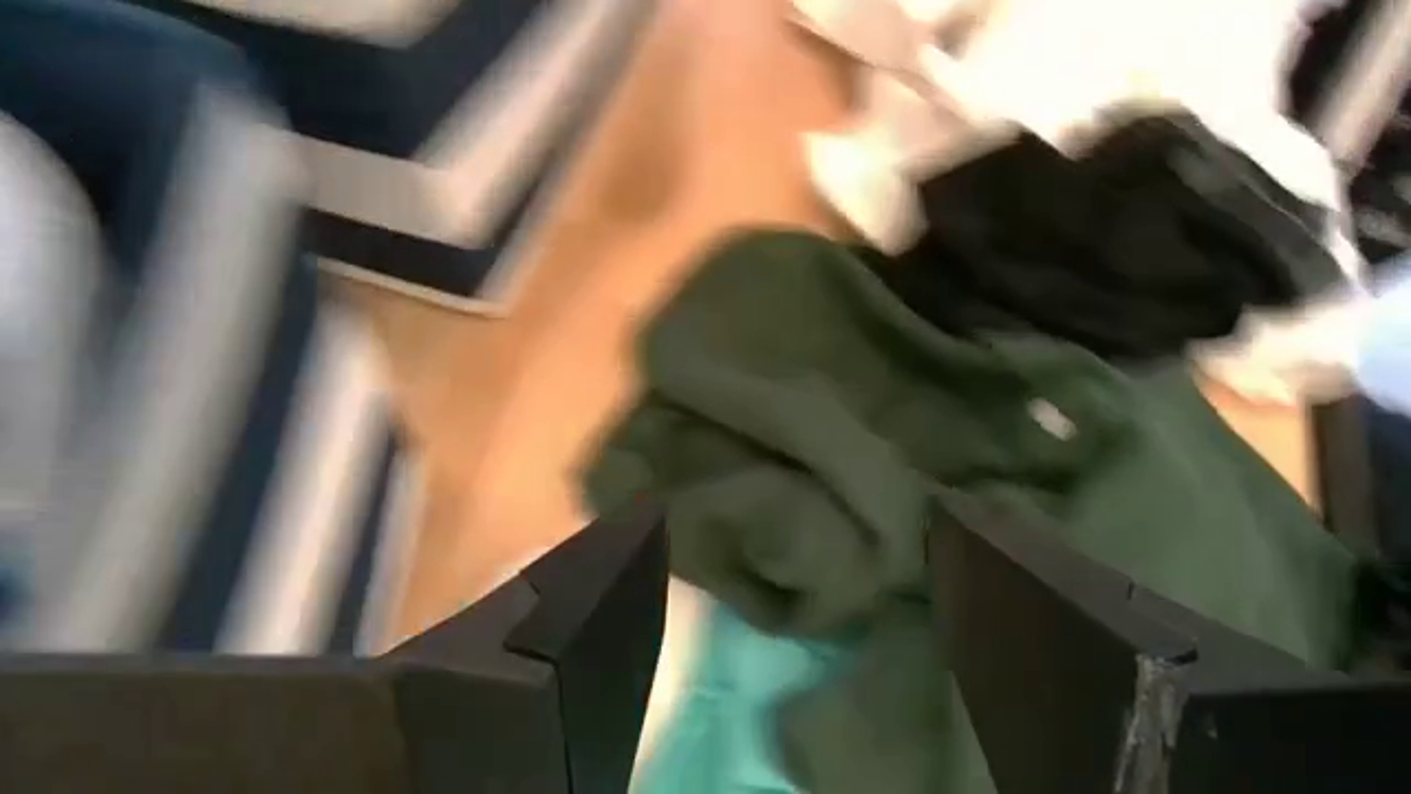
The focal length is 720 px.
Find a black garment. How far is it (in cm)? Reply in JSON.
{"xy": [1114, 250], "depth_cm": 38.1}
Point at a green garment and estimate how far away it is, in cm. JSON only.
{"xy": [816, 409], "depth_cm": 36.1}
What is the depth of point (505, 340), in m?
0.423
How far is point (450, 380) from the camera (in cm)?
40.9
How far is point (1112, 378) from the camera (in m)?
0.351
